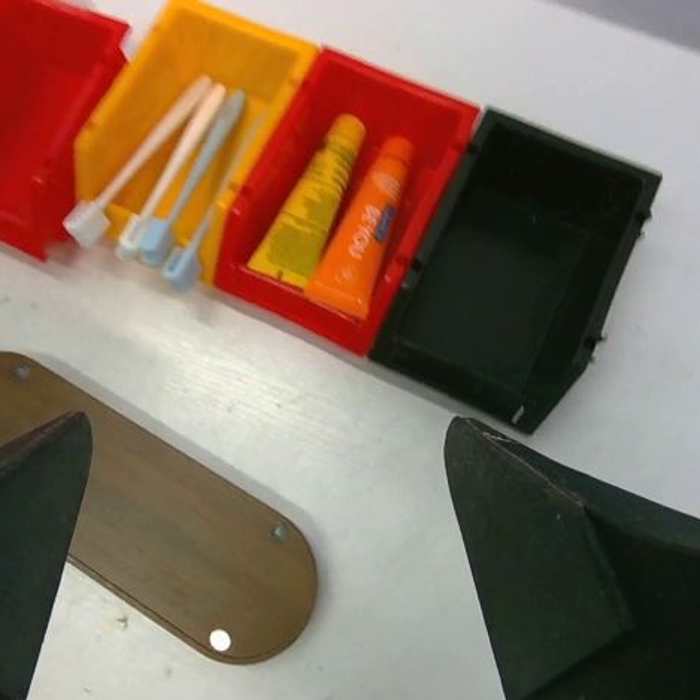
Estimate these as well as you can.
How far to the left or right of where the gripper is pointing is the yellow bin at 196,38? left: 2.3 inches
How far in front of the tool tip does the yellow bin at 196,38 sit along the approach axis, ignoring sideways offset? 15.4 inches
